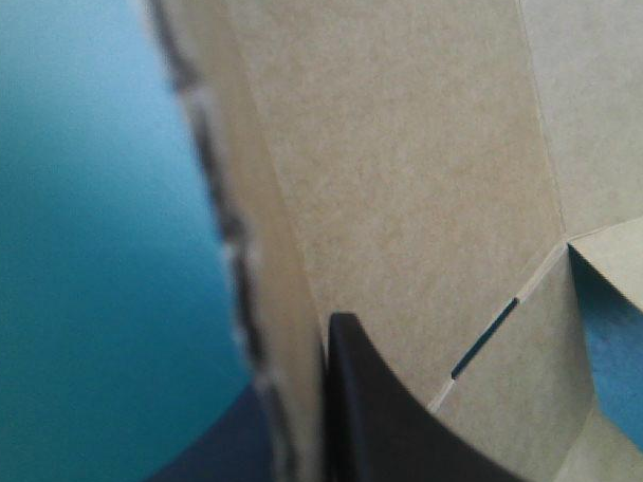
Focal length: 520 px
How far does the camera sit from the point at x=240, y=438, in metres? 0.072
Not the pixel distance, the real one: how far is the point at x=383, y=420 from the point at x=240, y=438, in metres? 0.020
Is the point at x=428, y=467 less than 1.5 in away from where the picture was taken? Nope
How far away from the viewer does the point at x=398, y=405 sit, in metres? 0.081
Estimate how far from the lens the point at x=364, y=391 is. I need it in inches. 3.3
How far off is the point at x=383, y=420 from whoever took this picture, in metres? 0.076
